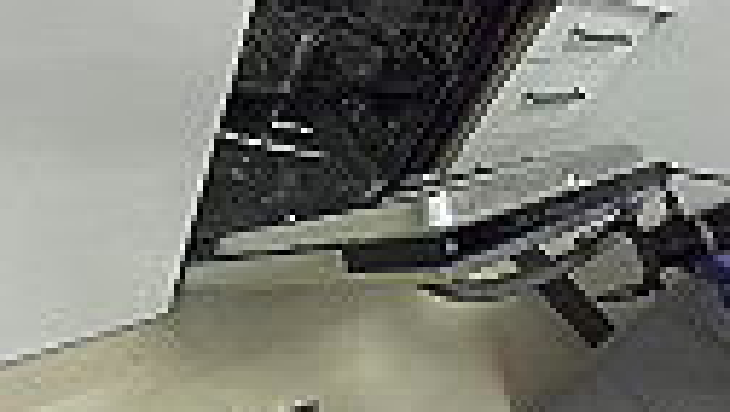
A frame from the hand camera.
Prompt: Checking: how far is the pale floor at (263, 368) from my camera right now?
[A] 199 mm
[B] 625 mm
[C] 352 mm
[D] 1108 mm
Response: [D] 1108 mm

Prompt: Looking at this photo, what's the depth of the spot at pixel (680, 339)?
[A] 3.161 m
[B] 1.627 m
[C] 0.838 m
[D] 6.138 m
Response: [C] 0.838 m

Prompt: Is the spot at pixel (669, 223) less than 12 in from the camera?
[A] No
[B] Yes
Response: [A] No

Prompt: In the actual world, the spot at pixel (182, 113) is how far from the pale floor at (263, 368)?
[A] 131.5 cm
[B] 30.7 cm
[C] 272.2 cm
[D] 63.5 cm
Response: [D] 63.5 cm

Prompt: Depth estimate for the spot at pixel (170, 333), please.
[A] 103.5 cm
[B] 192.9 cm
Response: [A] 103.5 cm

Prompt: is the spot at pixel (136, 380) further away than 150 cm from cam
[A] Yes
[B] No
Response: [B] No

